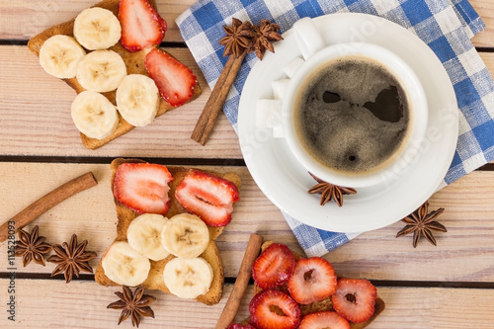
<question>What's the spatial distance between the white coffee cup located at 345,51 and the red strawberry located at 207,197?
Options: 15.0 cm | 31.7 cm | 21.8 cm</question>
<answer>15.0 cm</answer>
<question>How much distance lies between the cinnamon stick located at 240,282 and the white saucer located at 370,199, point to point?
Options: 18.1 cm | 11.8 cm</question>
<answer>11.8 cm</answer>
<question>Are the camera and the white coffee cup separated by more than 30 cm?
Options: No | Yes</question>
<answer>Yes</answer>
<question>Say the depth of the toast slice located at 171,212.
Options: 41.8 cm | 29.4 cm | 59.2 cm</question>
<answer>59.2 cm</answer>
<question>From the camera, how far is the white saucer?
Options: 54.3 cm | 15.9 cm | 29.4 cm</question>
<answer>54.3 cm</answer>
